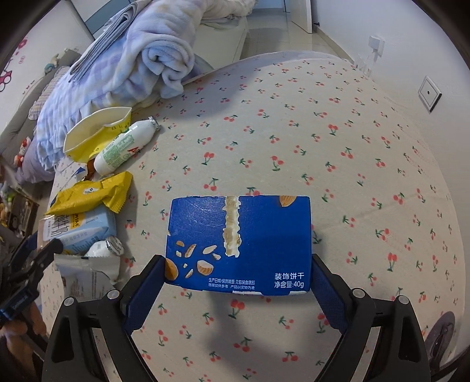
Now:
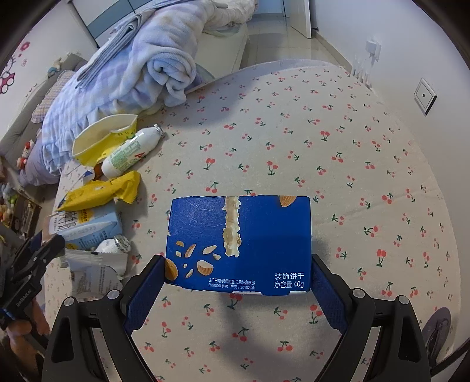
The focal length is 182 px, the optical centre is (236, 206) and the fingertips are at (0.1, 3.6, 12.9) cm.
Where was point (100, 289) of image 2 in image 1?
[93, 294]
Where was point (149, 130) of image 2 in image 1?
[143, 123]
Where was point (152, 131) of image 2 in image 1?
[147, 124]
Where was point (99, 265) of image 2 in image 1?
[90, 270]
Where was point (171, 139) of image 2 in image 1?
[167, 132]
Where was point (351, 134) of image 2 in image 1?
[360, 129]
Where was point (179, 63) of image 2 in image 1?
[175, 51]
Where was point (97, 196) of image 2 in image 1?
[85, 202]
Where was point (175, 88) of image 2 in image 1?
[171, 78]
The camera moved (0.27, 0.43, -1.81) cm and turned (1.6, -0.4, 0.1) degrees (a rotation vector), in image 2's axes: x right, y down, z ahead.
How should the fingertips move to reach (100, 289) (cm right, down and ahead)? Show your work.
Match in image 1: (93, 294)
Lens distortion: too large to triangulate
Estimated depth ≈ 15.6 cm
Right of the camera ≈ -16.4 cm
Down from the camera ≈ 10.0 cm
From the fingertips = (right, down, depth) - fingertips = (-16.4, 10.0, 15.6) - (0.1, 3.6, 12.9) = (-16.5, 6.4, 2.7) cm
Would the fingertips close on that exact spot? no
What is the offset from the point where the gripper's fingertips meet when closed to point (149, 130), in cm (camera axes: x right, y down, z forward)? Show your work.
Match in image 1: (143, 123)
Lens distortion: too large to triangulate
Estimated depth ≈ 23.2 cm
Right of the camera ≈ -13.1 cm
Down from the camera ≈ -11.4 cm
From the fingertips = (right, down, depth) - fingertips = (-13.1, -11.4, 23.2) - (0.1, 3.6, 12.9) = (-13.2, -15.0, 10.3) cm
Would the fingertips close on that exact spot? no
